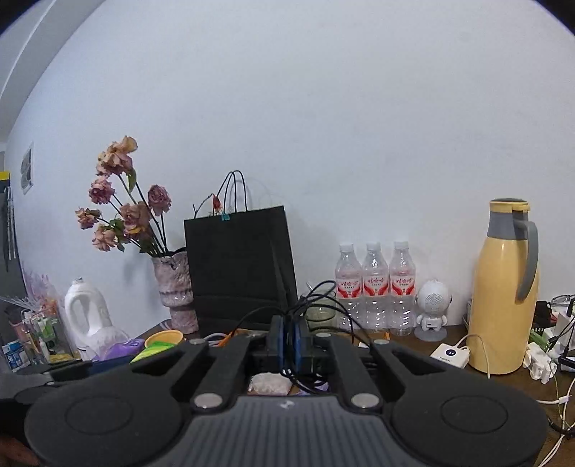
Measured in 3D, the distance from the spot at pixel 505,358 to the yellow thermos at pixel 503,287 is 137 millimetres.
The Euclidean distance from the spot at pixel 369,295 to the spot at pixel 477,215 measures 324 millimetres.
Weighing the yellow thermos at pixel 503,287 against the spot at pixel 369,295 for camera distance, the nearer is the yellow thermos at pixel 503,287.
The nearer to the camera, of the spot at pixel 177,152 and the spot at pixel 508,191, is the spot at pixel 508,191.
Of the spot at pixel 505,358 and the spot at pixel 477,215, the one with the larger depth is the spot at pixel 477,215.
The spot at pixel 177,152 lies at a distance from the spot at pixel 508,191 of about 910 millimetres.
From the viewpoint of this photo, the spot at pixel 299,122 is 590 millimetres away.
